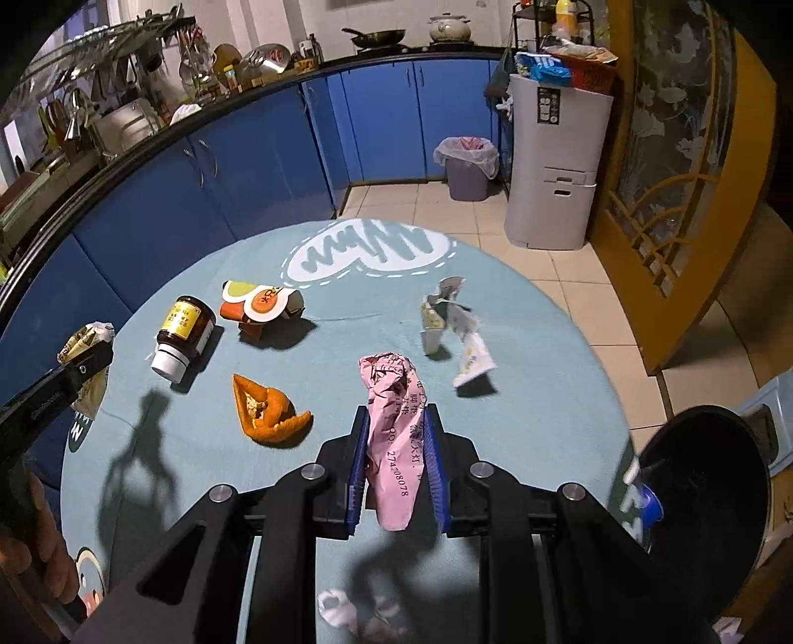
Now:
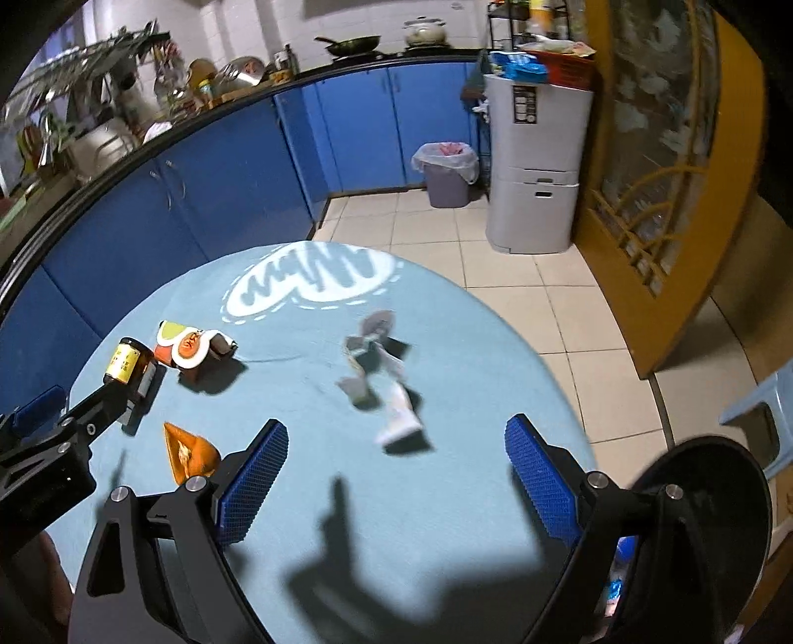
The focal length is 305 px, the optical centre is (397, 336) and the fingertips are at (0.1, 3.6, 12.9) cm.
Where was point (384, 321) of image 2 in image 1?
[455, 286]
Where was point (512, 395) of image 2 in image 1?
[560, 355]
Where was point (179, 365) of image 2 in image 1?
[252, 320]
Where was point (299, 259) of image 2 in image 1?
[358, 234]
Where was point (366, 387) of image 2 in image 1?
[438, 342]
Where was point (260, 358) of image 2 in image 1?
[331, 317]
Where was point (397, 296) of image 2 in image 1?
[455, 270]
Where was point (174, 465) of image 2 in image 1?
[243, 416]
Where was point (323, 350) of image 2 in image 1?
[395, 311]
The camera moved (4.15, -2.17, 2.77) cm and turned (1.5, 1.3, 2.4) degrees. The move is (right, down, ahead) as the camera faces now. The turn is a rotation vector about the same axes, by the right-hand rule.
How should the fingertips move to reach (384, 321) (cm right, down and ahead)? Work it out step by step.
Match in image 1: (455, 286)
Lens distortion: small
With the camera's turn undone = (455, 286) rotated by (-1.5, -1.3, -2.4) degrees = (446, 292)
Shift in x = 446 - 384 = 62 px
Pixels from centre = 446 - 397 = 49 px
Depth = (focal length · move right - pixels from centre · move ahead) / shift = (305 · 4.15 - 49 · 2.77) / 62 = (1265.75 - 135.73) / 62 = 1130.02 / 62 = 18.2 cm
Right of the camera = (x - centre x) · depth / focal length = (384 - 397) · 18.2 / 305 = -0.8 cm
Down from the camera = (y - centre y) · depth / focal length = (321 - 336) · 18.2 / 305 = -0.9 cm
From the fingertips = (right, down, depth) - fingertips = (-0.8, -0.9, 18.2) - (0.1, 3.6, 12.9) = (-0.9, -4.5, 5.3) cm
Would the fingertips close on that exact spot? no
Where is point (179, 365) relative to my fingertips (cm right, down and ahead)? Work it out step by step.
Match in image 1: (252, 320)
Lens distortion: too large to triangulate
Depth by eye ≈ 17.1 cm
Right of the camera ≈ -15.1 cm
Down from the camera ≈ 2.1 cm
From the fingertips = (right, down, depth) - fingertips = (-15.1, 2.1, 17.1) - (0.1, 3.6, 12.9) = (-15.2, -1.5, 4.2) cm
Would the fingertips close on that exact spot? no
